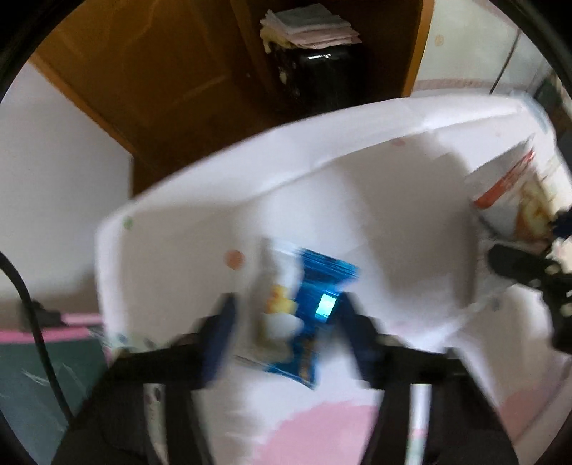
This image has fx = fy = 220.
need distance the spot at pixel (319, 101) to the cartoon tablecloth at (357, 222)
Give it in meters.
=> 0.87m
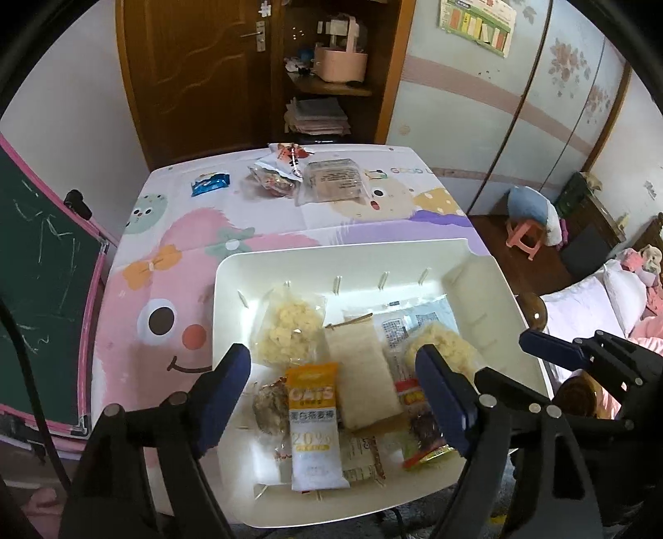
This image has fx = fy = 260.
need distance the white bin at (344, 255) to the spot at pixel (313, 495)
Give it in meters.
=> 0.25m
